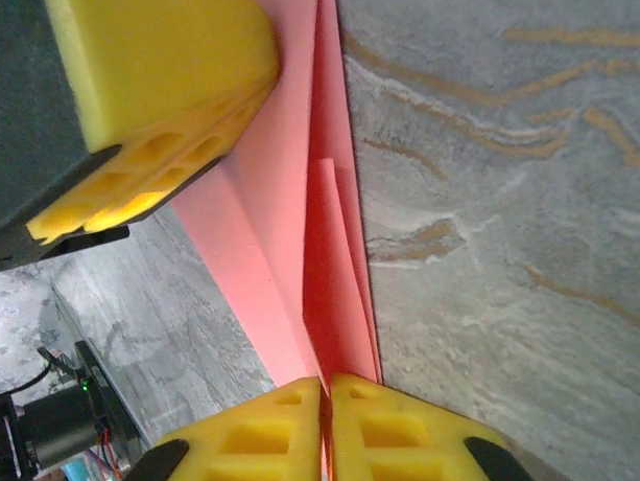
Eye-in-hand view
The z-distance from the camera to the folded layers seen at column 292, row 230 is 94 mm.
Relative to the camera, the spot at pixel column 195, row 153 sits at a depth of 97 mm.
From where the picture was taken, the spot at pixel column 157, row 238 is about 181 mm away.
Between the spot at pixel column 305, row 437 and the folded layers seen at column 292, row 230, the distance is 45 mm.
The camera is separated from the spot at pixel column 305, row 437 by 65 mm.
